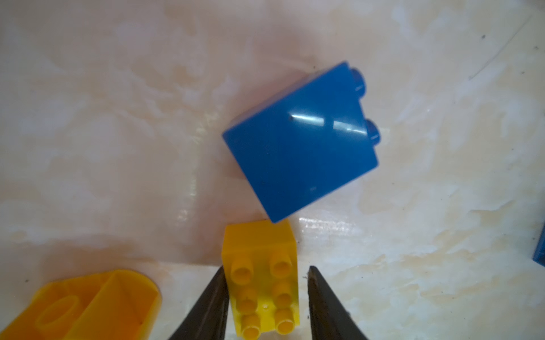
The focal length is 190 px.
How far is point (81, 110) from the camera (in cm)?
7.5
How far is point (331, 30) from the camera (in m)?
0.075
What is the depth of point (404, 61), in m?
0.082
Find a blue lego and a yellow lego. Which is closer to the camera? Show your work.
Blue lego: at (301, 142), depth ~ 5.5 cm
Yellow lego: at (260, 247), depth ~ 8.0 cm
Compare the depths: 5.5 < 8.0
Answer: blue lego
